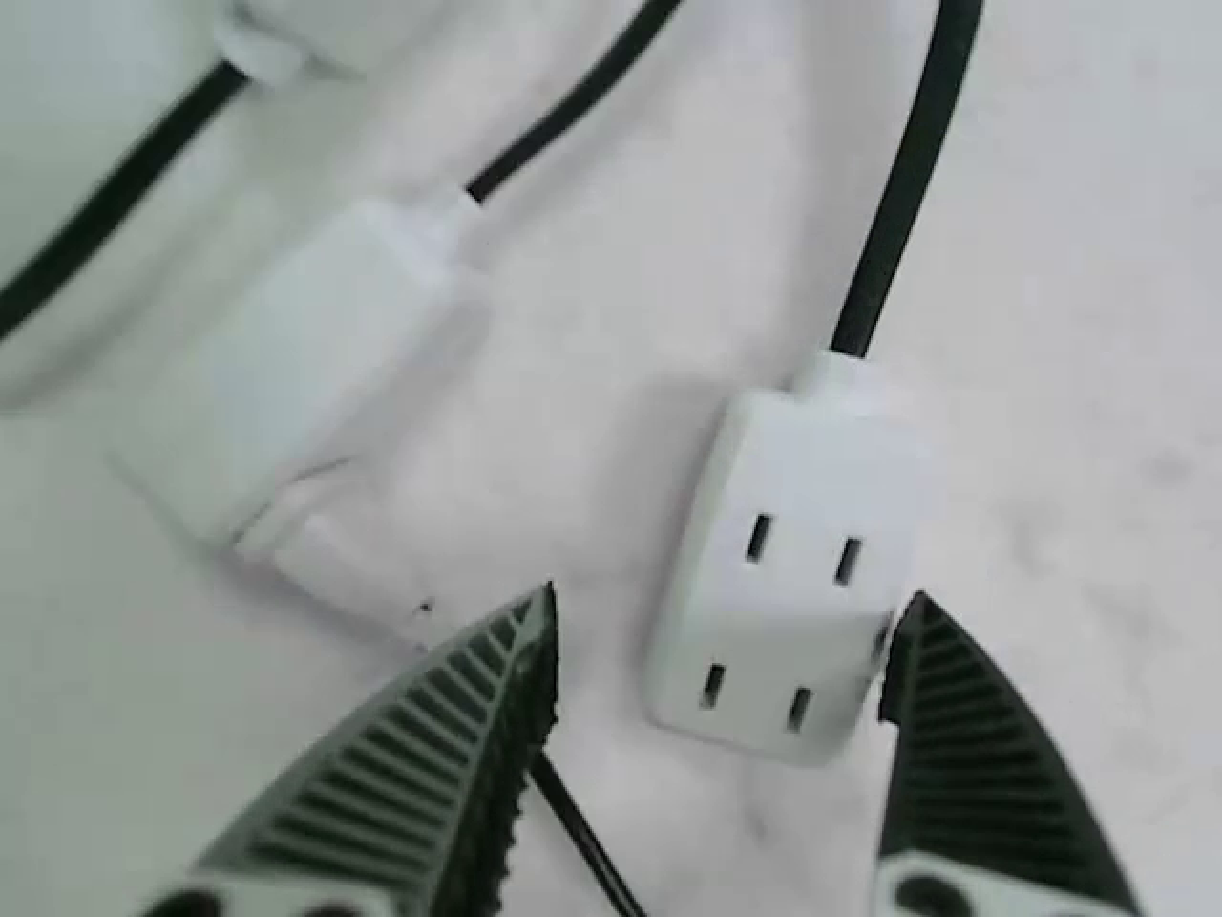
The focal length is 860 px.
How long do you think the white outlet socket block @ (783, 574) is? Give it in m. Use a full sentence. The span of the white outlet socket block @ (783, 574) along its longest direction is 0.058 metres.
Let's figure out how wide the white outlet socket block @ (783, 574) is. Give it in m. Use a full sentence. The width of the white outlet socket block @ (783, 574) is 0.031 metres.
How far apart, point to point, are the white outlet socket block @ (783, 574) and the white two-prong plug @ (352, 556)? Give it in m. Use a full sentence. In the real scene, the white outlet socket block @ (783, 574) and the white two-prong plug @ (352, 556) are separated by 0.060 metres, point to point.
